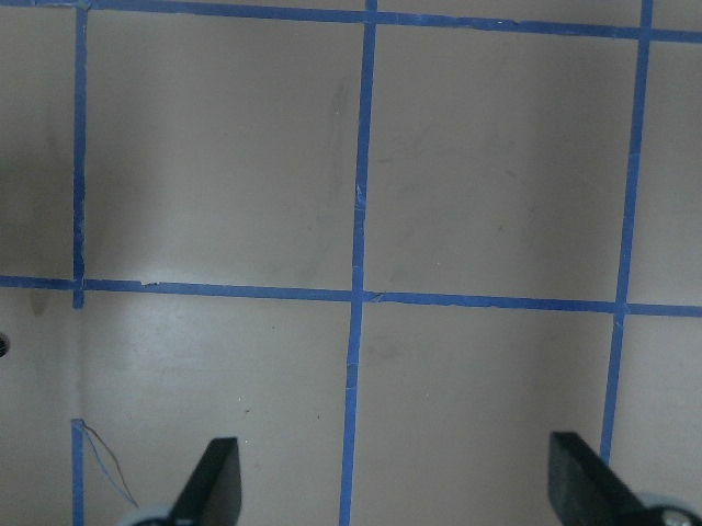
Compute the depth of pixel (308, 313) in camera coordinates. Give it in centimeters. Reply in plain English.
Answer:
The range from the camera to pixel (308, 313) is 45.6 centimeters.
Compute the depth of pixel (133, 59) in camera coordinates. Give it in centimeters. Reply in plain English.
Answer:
The range from the camera to pixel (133, 59) is 43.2 centimeters.
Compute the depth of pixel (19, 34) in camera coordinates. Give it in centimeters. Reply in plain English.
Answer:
The range from the camera to pixel (19, 34) is 42.8 centimeters.
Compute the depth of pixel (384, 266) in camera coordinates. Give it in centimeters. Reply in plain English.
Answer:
The range from the camera to pixel (384, 266) is 45.3 centimeters.
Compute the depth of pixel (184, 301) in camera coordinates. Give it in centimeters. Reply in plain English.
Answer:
The range from the camera to pixel (184, 301) is 45.3 centimeters.
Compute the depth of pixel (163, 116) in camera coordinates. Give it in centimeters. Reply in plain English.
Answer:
The range from the camera to pixel (163, 116) is 43.7 centimeters.
